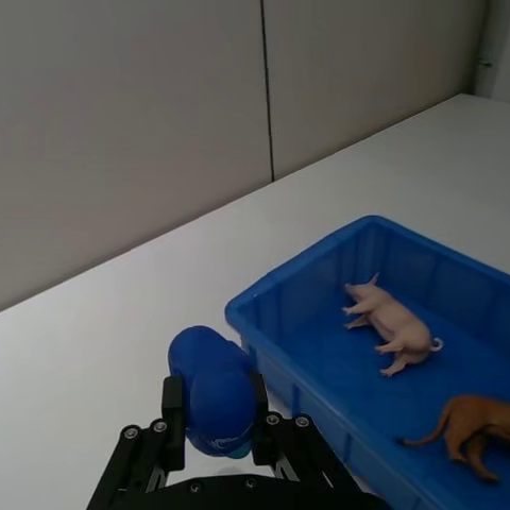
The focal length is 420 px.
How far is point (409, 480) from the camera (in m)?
0.21
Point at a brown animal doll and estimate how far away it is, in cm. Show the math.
Location: (471, 419)
Edge pixels: (467, 463), (471, 395)
Size in the image = √((471 − 467)² + (463 − 395)²) = 68 px
Actual size ≈ 4.2 cm
Depth = focal length × actual size ÷ size in the image = 420 × 4.2 ÷ 68 = 25.9 cm
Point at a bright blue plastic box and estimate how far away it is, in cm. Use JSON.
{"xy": [320, 367], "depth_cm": 34.4}
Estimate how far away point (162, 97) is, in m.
0.47
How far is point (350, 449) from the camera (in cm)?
26.8
